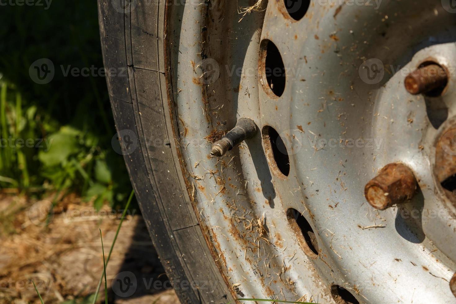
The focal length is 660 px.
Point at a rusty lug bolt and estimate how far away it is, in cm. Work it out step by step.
Location: (391, 186)
Endpoints: (367, 200), (413, 173)
Size in the image = √((413 − 367)² + (200 − 173)²) = 53 px
Physical size ≈ 2.5 cm
Depth = focal length × physical size ÷ size in the image = 660 × 2.5 ÷ 53 = 31.1 cm
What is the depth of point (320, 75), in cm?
31.8
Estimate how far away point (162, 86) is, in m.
0.367
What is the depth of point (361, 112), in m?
0.324
